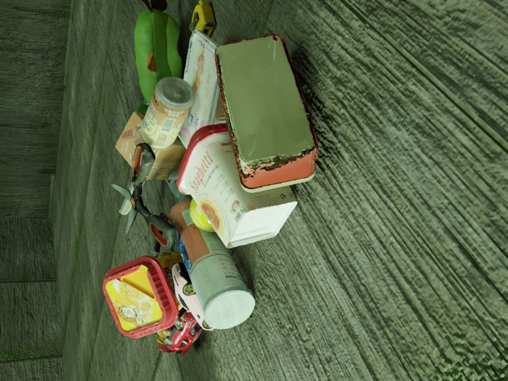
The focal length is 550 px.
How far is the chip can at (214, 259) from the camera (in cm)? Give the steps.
Opposite edges: (187, 199), (235, 326)
True size across the line of sight ≈ 20.0 cm
Apparent size = √((235 − 187)² + (326 − 199)²) = 136 px
Distance from the camera = focal length × true size / apparent size = 550 × 20.0 / 136 = 80.9 cm
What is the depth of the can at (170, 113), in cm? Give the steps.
Opposite edges: (181, 78), (153, 149)
True size across the line of sight ≈ 11.5 cm
Apparent size = √((181 − 153)² + (149 − 78)²) = 76 px
Distance from the camera = focal length × true size / apparent size = 550 × 11.5 / 76 = 83.2 cm
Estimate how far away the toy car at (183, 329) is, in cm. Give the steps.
Opposite edges: (191, 314), (165, 351)
True size across the line of sight ≈ 7.5 cm
Apparent size = √((191 − 165)² + (351 − 314)²) = 45 px
Distance from the camera = focal length × true size / apparent size = 550 × 7.5 / 45 = 91.7 cm
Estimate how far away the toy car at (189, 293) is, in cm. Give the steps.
Opposite edges: (175, 263), (207, 330)
True size across the line of sight ≈ 11.3 cm
Apparent size = √((207 − 175)² + (330 − 263)²) = 74 px
Distance from the camera = focal length × true size / apparent size = 550 × 11.3 / 74 = 84.0 cm
